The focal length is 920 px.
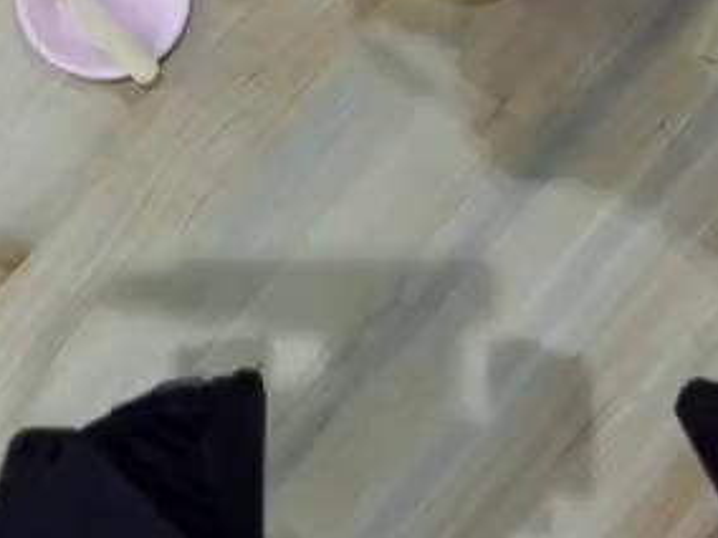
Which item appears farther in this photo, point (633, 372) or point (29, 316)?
point (633, 372)

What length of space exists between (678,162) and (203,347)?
0.240m

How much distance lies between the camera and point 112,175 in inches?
16.73

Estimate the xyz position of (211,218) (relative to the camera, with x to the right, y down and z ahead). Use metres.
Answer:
(-0.070, -0.024, 0.429)

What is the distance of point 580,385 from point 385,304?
0.099 meters

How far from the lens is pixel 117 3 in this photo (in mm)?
429

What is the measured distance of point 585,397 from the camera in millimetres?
442

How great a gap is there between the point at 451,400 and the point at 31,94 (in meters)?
0.243

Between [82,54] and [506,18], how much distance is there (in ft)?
0.655

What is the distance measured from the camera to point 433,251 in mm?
439

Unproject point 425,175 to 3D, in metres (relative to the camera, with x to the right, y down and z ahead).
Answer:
(0.031, -0.043, 0.442)

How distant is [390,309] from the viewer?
0.435m

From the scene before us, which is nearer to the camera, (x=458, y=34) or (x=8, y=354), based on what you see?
(x=8, y=354)

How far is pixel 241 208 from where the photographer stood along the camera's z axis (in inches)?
16.96

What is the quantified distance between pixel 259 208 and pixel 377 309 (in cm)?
7.3

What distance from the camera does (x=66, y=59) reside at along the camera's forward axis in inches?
16.43

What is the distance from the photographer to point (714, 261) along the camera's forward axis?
454 millimetres

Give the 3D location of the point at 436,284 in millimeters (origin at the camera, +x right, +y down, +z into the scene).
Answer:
(35, 8, 438)

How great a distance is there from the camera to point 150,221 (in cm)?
42.5

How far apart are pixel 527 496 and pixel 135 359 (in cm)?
19.4
